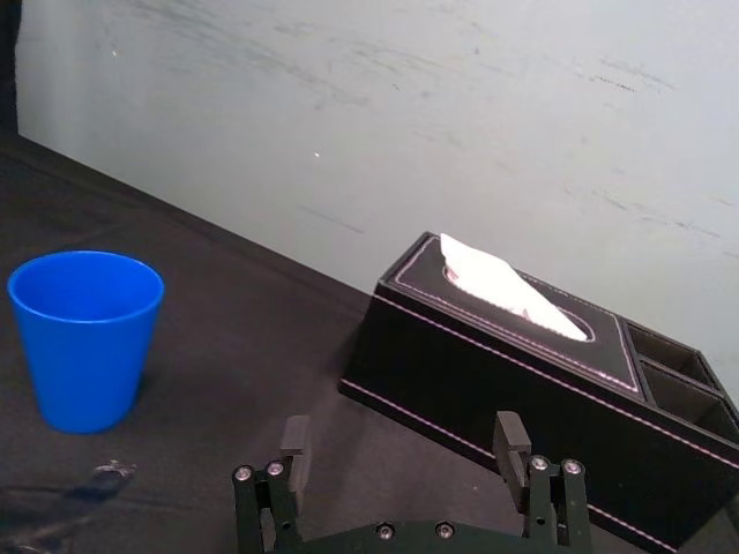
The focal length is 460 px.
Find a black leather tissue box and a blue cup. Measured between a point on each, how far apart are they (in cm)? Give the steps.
Black leather tissue box: at (627, 401), depth ≈ 25.6 cm
Blue cup: at (86, 305), depth ≈ 25.0 cm
Offset across the image ≈ 30.9 cm
Depth offset = 25.6 - 25.0 = 0.6 cm
Straight-line distance = √(offset across the image² + depth offset²) = √(30.9² + 0.6²) = 30.9 cm
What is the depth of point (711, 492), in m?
0.26
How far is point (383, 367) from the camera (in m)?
0.30
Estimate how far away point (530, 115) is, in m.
0.58
